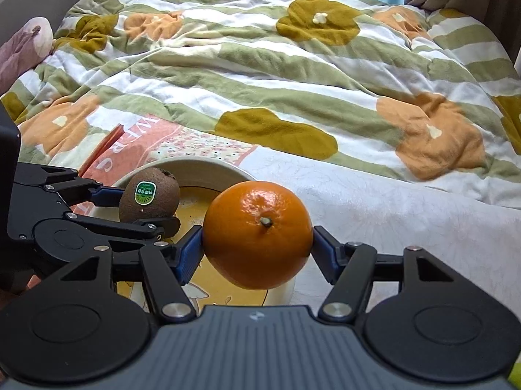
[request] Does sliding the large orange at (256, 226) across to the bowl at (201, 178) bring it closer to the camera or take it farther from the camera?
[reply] Farther.
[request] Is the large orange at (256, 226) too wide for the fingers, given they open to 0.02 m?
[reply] Yep.
